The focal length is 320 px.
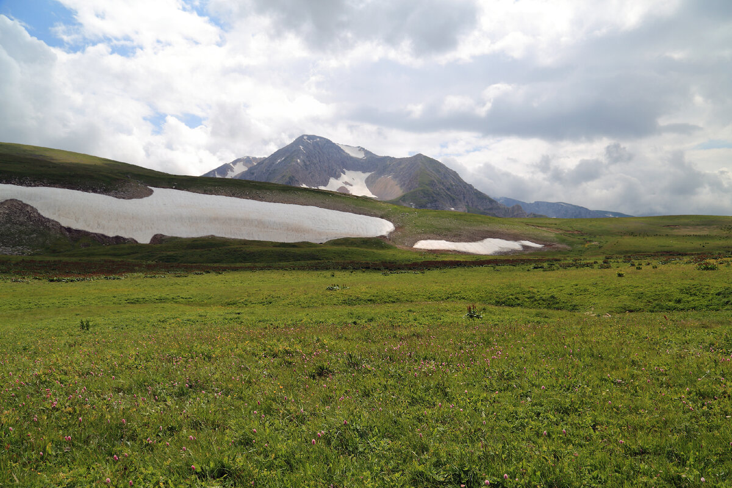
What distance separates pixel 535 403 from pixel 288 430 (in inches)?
241

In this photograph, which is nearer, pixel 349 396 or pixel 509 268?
pixel 349 396

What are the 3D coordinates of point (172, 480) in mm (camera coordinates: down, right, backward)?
(4129, -3374, -5602)

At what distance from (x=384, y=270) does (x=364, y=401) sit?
154 ft

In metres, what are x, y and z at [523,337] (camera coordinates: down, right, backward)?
(3.95, 6.70, -13.66)

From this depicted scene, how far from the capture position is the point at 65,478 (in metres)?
5.59

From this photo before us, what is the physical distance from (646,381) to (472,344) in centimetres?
537

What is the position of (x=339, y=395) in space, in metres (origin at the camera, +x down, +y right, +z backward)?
(4.16, -0.73, -8.83)

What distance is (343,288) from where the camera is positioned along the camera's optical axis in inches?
1420

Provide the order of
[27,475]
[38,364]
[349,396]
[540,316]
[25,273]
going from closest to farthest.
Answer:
[27,475]
[349,396]
[38,364]
[540,316]
[25,273]

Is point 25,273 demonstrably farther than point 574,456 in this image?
Yes

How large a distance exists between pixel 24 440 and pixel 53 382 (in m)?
3.93

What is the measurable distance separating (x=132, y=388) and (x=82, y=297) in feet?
108

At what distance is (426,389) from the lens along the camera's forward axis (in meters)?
9.08

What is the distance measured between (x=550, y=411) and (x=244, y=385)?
8.28m

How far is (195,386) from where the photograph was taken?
9.82 m

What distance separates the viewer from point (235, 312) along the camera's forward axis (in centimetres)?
2647

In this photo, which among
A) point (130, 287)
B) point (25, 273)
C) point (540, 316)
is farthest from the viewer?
point (25, 273)

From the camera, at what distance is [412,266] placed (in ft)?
190

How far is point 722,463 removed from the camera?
18.3 ft

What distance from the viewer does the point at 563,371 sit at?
966 cm

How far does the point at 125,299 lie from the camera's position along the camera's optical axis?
1304 inches

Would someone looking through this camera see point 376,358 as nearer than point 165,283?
Yes
